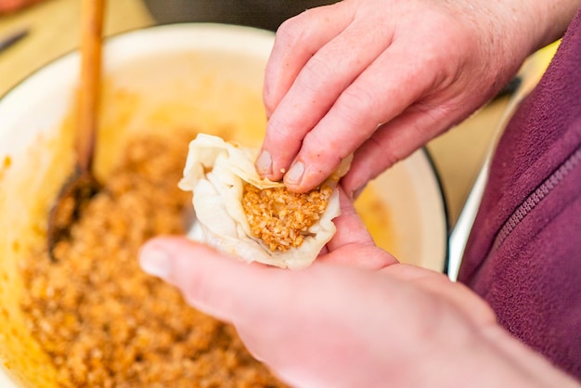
Q: What's the distance to the point at column 128, row 276 from the camera position (cm)? Leave out the unit.
A: 51.3
Q: Check whether the distance from the camera to the point at column 50, row 91 exceeds 80 cm.
A: No.
Q: depth of the dumpling located at column 255, row 208
Measure in cm. Leave out the unit.
A: 40.6
Q: Need the farther of the point at column 103, row 47 and the point at column 404, row 310 from the camera.
A: point at column 103, row 47
